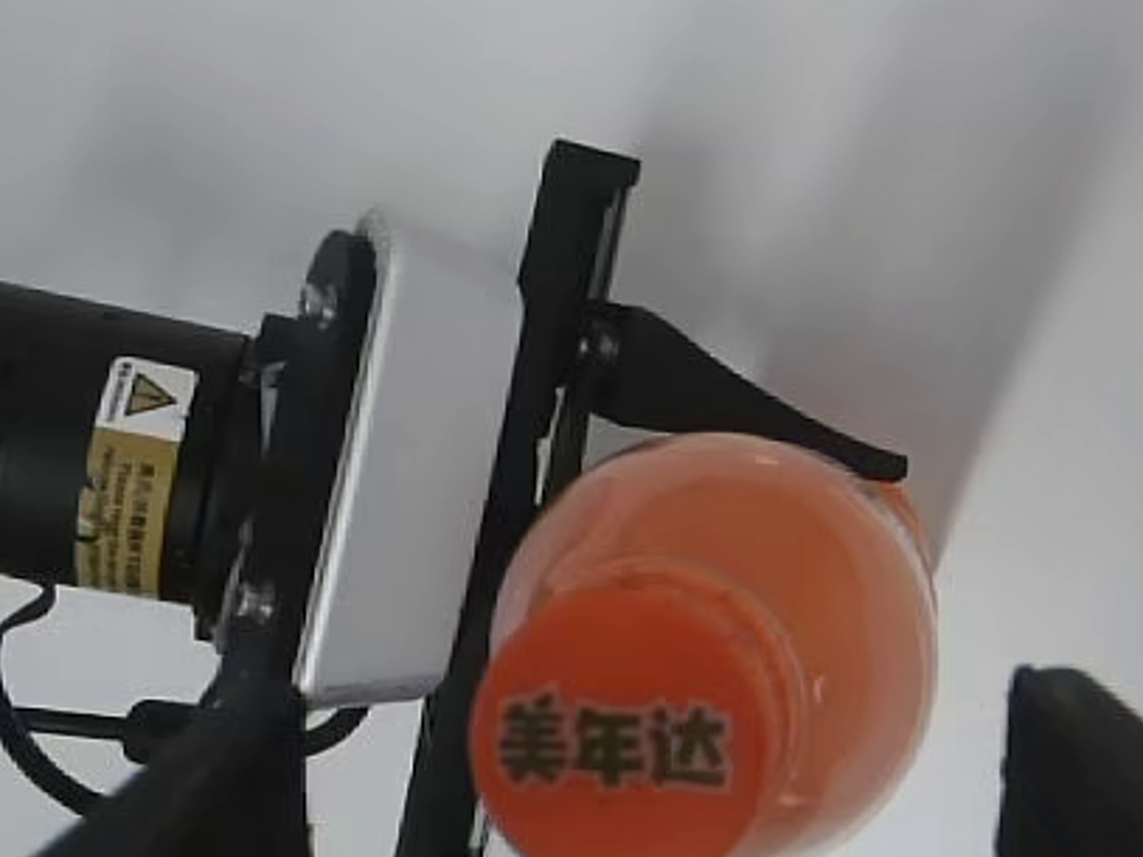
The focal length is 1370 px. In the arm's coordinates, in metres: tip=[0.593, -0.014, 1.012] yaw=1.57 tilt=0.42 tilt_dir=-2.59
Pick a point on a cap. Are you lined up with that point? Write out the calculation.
Cap: at (616, 737)
Going straight down, the gripper lands at: (670, 766)
Error right in the image ≈ -0.005 m
Error up in the image ≈ 0.003 m
Image right, in the arm's axes = (cos(yaw), sin(yaw)) = (cos(1.57), sin(1.57)) = (0.001, 1.000)
Image up, in the arm's axes = (-sin(yaw), cos(yaw)) = (-1.000, 0.001)
Move = error right * image right + error up * image up = -0.005 * (0.001, 1.000) + 0.003 * (-1.000, 0.001) = (-0.003, -0.005) m
New position = tip + move = (0.593, -0.014) + (-0.003, -0.005) = (0.590, -0.019) m
Distance to move = sqrt((-0.003)^2 + (-0.005)^2) = 0.006 m
Lined up (within 0.02 m)? 0.006 < 0.02, so yes
